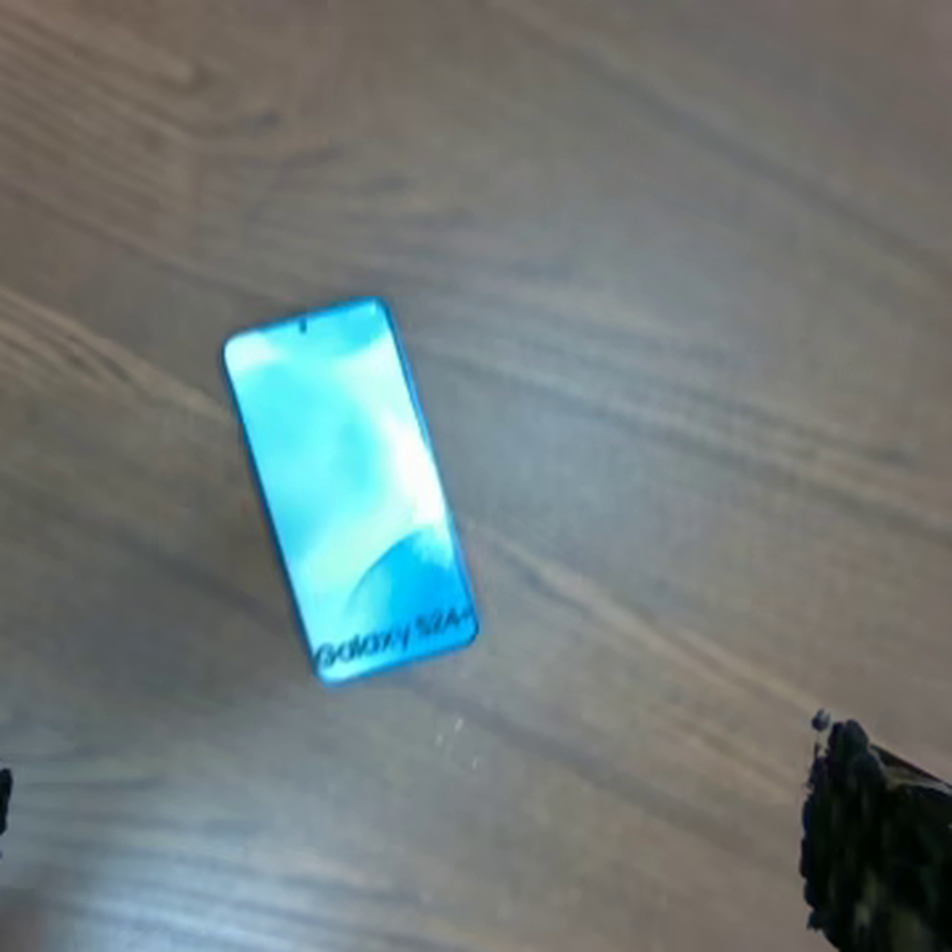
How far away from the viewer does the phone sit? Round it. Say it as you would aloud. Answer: Fifteen inches
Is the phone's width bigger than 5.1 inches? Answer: Nope
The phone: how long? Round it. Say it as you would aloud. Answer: Six inches
